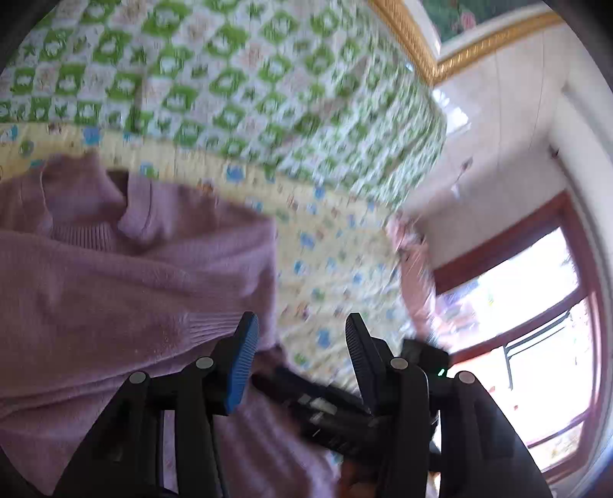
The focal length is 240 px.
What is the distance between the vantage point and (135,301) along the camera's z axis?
20.0 cm

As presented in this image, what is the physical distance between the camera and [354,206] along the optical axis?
0.62 m

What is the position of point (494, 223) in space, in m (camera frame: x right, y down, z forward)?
(1.428, -0.251, 1.313)

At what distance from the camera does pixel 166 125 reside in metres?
0.25

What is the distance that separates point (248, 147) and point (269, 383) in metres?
0.35

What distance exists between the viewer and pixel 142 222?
0.691 ft

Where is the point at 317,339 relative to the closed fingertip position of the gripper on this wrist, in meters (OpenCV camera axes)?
(0.027, 0.102, 0.252)

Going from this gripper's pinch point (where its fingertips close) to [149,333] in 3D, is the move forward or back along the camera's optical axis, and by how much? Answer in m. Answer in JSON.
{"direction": "forward", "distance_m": 0.066}

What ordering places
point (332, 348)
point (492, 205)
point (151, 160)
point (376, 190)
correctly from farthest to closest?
point (492, 205) → point (376, 190) → point (332, 348) → point (151, 160)

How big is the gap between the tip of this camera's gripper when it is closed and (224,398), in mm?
69

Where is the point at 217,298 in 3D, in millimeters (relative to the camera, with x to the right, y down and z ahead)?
(-105, 51, 279)

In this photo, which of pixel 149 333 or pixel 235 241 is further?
pixel 235 241

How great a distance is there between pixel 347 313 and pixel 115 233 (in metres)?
0.42

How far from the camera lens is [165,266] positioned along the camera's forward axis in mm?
229

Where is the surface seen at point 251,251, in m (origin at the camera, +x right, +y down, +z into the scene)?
(-0.071, -0.009, 0.326)

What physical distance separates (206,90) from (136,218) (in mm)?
184

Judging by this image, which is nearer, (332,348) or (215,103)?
(215,103)

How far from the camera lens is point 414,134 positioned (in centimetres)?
52.8

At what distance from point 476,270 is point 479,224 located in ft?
1.17

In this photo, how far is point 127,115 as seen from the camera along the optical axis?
0.20 metres

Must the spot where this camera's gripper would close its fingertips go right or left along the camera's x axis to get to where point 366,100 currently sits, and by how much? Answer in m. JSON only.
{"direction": "right", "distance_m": 0.124}

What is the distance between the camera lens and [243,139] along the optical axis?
1.124 feet

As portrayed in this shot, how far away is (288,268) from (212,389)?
31.7 cm

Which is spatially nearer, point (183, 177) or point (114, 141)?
point (114, 141)

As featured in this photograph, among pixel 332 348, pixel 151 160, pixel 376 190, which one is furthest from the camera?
pixel 376 190

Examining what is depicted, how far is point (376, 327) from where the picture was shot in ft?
1.71

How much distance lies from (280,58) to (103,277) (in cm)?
33.9
